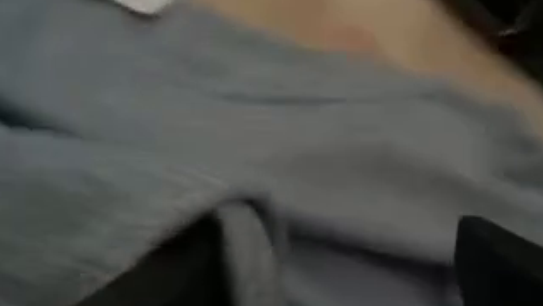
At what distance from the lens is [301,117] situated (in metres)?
0.206

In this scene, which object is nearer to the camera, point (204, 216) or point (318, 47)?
point (204, 216)

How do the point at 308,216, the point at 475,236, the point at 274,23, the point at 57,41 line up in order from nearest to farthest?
the point at 475,236 → the point at 308,216 → the point at 57,41 → the point at 274,23

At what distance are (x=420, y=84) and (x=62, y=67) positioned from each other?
13.8 cm

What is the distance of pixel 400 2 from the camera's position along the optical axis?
0.286 m

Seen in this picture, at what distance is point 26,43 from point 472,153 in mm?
169

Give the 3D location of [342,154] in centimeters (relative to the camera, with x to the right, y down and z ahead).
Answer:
(2.5, 0.1, 19.2)

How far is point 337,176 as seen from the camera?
7.42 inches

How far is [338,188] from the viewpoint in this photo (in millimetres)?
187

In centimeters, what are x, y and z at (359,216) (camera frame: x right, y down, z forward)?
(2.9, 2.1, 17.9)

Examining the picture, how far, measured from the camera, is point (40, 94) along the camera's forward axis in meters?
0.188

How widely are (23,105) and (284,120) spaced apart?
0.087 meters

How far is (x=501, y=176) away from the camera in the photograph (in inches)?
7.97

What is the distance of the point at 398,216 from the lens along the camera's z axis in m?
0.183

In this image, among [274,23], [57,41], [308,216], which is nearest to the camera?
[308,216]

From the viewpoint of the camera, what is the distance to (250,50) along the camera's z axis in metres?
0.227

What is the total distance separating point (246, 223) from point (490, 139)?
0.470 ft

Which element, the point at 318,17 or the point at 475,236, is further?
the point at 318,17

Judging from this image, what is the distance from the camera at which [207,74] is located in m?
0.216

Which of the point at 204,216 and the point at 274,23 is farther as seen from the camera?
the point at 274,23

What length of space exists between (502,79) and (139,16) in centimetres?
17.1

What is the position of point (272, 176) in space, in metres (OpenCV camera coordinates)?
(0.001, 0.008, 0.182)
